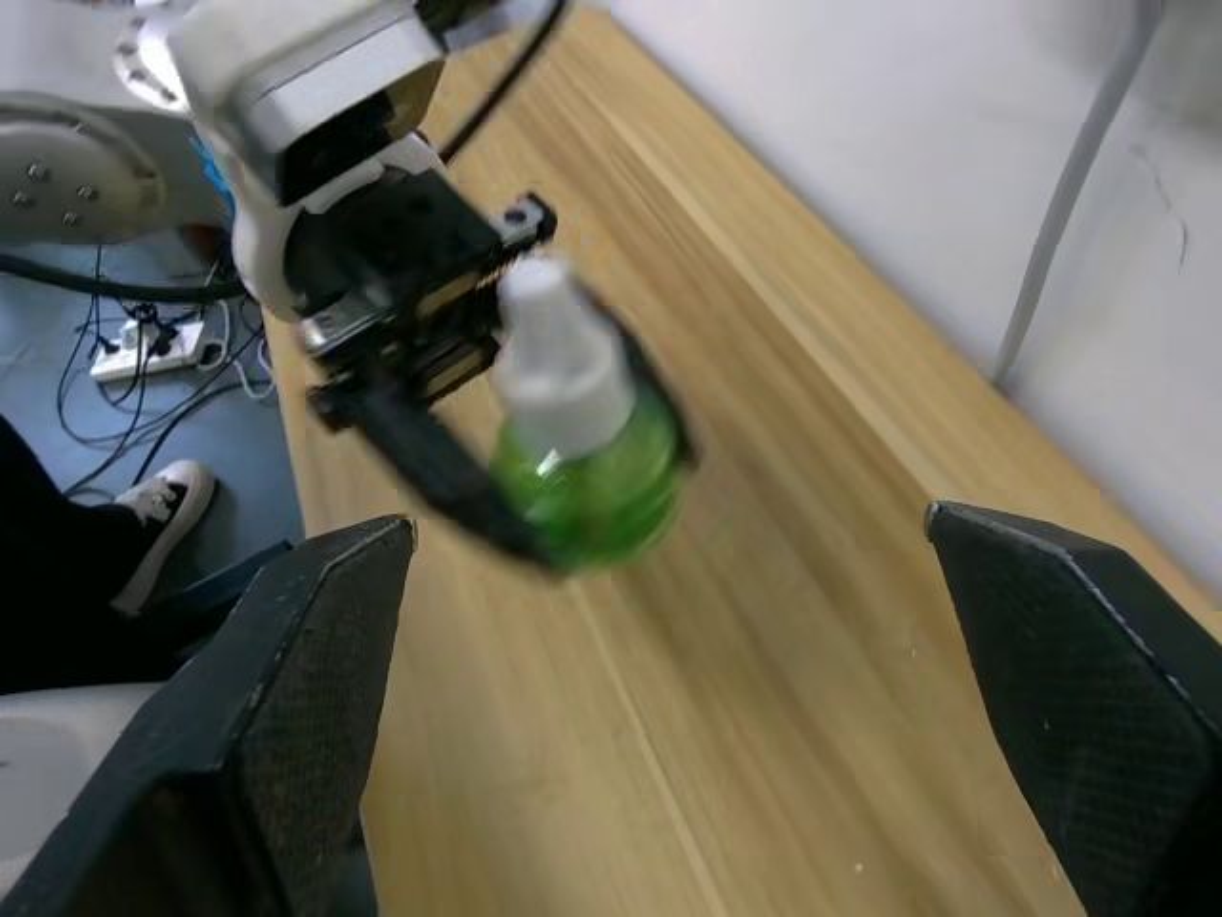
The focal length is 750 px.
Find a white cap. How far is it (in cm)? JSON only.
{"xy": [562, 381], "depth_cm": 16.6}
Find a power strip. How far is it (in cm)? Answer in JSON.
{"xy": [184, 354], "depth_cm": 130.3}
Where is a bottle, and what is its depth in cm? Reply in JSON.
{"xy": [587, 449], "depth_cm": 17.3}
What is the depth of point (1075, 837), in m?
0.072
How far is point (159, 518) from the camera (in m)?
1.104
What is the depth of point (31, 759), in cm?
30.0
